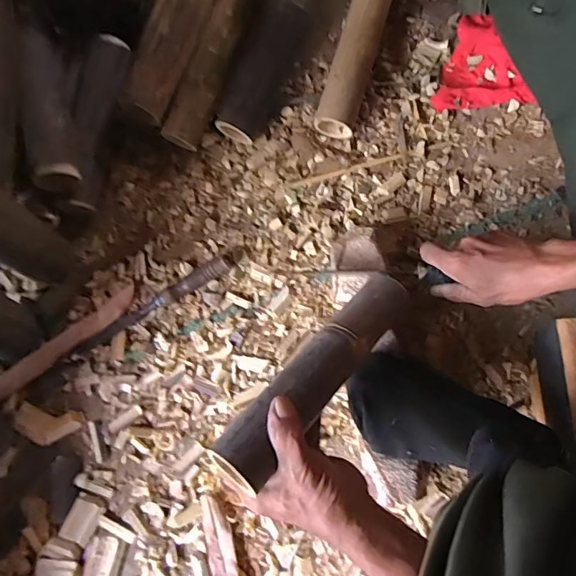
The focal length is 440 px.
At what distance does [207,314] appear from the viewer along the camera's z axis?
632 mm

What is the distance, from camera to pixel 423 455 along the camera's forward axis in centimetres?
48.8

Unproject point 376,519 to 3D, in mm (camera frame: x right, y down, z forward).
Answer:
(77, 194, 379)

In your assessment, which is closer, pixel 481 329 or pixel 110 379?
pixel 481 329

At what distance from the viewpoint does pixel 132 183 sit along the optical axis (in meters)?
0.674

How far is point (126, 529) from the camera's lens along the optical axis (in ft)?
1.977

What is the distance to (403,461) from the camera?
511 mm

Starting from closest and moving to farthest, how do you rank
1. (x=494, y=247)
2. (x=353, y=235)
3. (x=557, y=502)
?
(x=557, y=502)
(x=494, y=247)
(x=353, y=235)

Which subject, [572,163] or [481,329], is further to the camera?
[481,329]

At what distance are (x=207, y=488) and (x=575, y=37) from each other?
692 mm

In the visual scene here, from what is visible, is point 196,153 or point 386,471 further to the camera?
point 196,153

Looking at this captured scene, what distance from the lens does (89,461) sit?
62.3cm

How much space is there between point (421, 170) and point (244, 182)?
259 mm

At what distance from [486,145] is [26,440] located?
0.745 meters

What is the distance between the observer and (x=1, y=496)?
63.7cm

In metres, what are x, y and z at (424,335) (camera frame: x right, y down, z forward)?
(0.183, 0.062, 0.572)

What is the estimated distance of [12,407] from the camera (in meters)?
0.645

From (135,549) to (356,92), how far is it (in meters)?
0.655

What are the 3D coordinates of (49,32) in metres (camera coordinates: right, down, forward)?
(-0.322, -0.351, 0.623)

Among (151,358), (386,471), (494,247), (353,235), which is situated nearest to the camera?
(494,247)

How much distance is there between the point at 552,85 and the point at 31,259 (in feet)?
2.251

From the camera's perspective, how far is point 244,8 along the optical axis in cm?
61.4

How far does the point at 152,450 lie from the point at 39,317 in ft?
0.812
